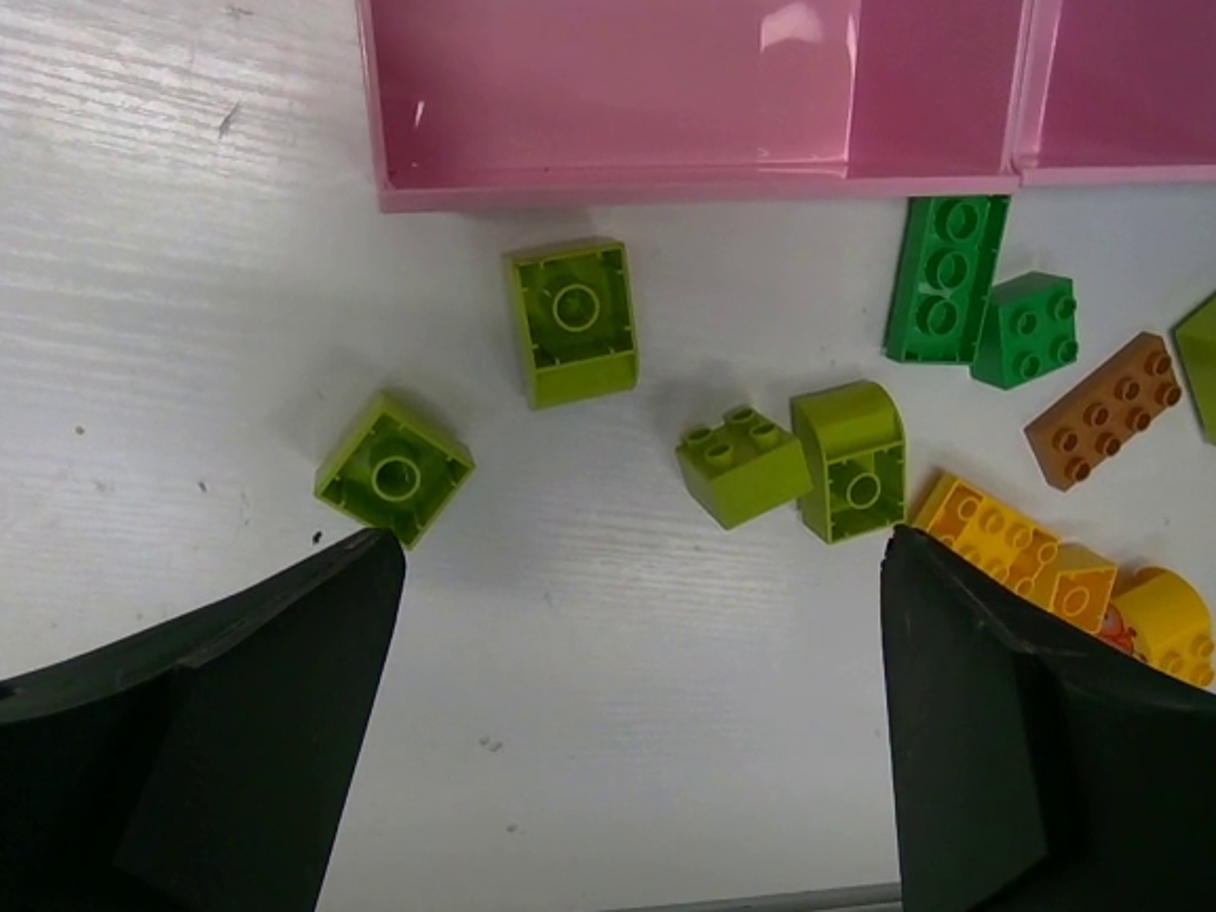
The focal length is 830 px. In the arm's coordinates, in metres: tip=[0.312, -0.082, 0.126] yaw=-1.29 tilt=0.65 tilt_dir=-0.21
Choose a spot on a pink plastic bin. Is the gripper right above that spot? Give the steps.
Pink plastic bin: at (541, 72)
Where the gripper would land: (495, 401)
Offset right in the image ≈ 0.015 m
Offset up in the image ≈ 0.092 m
Image right, in the arm's axes = (cos(yaw), sin(yaw)) = (cos(-1.29), sin(-1.29)) = (0.277, -0.961)
Image up, in the arm's axes = (-sin(yaw), cos(yaw)) = (0.961, 0.277)
Move = offset right × image right + offset up × image up = 0.015 × (0.277, -0.961) + 0.092 × (0.961, 0.277) = (0.093, 0.011) m
Goal = tip + move = (0.312, -0.082) + (0.093, 0.011) = (0.405, -0.071) m
Distance to move = √(0.093² + 0.011²) = 0.094 m
Lined up (within 0.02 m)? 0.094 ≥ 0.02, so no
